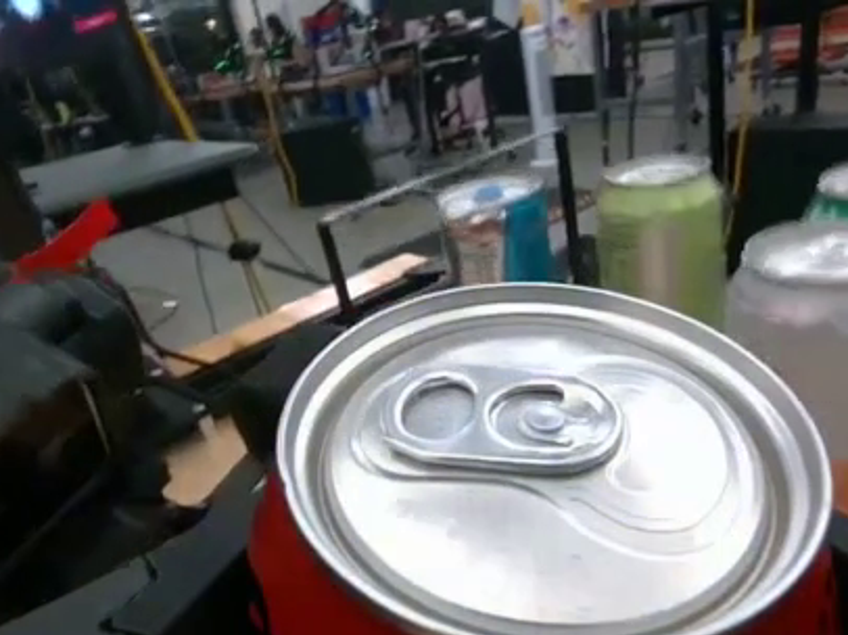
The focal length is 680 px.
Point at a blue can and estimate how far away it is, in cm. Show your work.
Location: (493, 207)
Opposite edges: (449, 236), (548, 226)
Apparent span = √((548 - 449)² + (236 - 226)²) = 100 px
Physical span ≈ 5.0 cm
Depth = focal length · physical span / apparent span = 680 · 5.0 / 100 = 34.0 cm
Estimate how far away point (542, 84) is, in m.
4.475
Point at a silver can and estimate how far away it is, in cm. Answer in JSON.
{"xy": [832, 291], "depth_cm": 21.4}
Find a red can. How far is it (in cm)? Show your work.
Location: (539, 556)
Opposite edges: (257, 518), (828, 518)
Apparent span = 828 - 257 = 571 px
Physical span ≈ 5.8 cm
Depth = focal length · physical span / apparent span = 680 · 5.8 / 571 = 6.9 cm
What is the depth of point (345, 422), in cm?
7.6
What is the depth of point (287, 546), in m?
0.068
